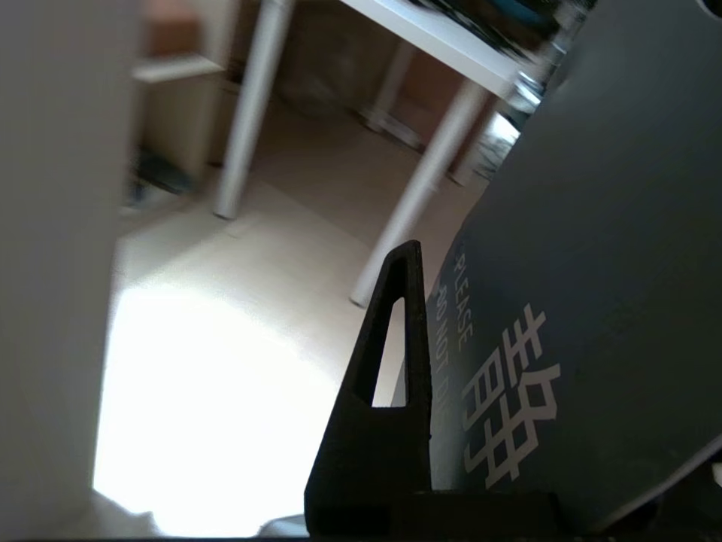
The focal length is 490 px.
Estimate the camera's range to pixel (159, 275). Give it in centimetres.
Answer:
~123.1 centimetres.
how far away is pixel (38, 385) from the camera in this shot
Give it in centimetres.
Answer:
~53.0 centimetres.
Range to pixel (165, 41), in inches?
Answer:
~42.7 inches.
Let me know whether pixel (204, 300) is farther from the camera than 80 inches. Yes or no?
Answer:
No.
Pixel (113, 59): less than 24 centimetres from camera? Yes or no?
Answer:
No.
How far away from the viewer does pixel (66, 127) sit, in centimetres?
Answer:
~36.6 centimetres.
